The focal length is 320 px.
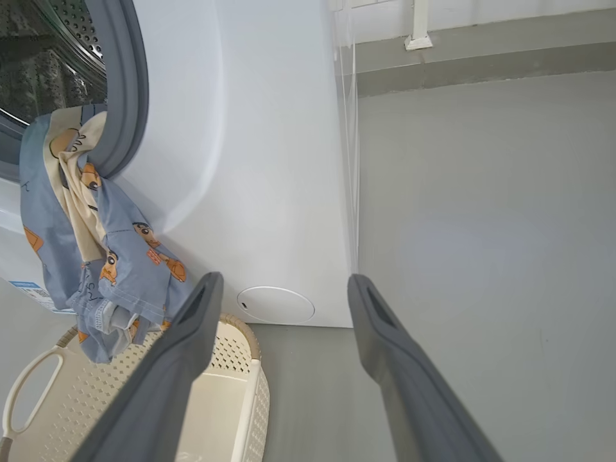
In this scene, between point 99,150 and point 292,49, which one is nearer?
point 292,49

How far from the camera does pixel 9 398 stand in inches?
11.88

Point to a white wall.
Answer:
(474, 8)

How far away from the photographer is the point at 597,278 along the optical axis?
1.476ft

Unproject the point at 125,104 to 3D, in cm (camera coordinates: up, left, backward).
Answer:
(9.9, 14.1, -22.9)

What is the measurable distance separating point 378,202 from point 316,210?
365 mm

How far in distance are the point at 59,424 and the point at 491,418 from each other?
0.500 meters

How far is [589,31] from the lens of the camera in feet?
2.650

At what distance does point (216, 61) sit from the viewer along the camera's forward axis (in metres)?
0.200

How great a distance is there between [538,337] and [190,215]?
0.439m

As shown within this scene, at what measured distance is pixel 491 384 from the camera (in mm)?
382

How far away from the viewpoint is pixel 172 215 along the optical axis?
31.0 centimetres

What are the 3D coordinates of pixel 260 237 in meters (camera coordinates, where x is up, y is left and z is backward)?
(-0.007, 0.046, -0.309)

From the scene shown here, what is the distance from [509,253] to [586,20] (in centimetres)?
79.9

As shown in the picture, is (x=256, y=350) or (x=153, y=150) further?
(x=256, y=350)

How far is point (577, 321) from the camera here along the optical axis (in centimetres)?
41.7

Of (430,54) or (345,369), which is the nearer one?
(345,369)

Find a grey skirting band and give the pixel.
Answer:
(506,41)

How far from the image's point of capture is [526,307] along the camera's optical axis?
0.440 m
